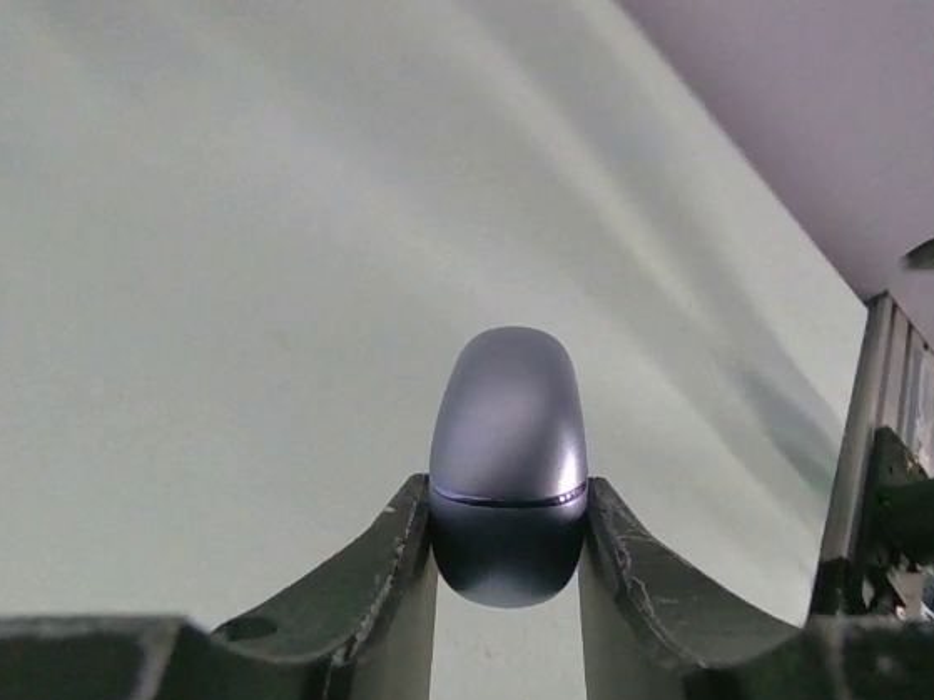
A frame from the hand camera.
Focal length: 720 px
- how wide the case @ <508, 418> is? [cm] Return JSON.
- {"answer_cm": 2.6}
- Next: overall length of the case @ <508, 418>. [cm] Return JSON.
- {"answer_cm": 4.9}
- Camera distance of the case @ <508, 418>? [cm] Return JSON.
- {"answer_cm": 11.7}
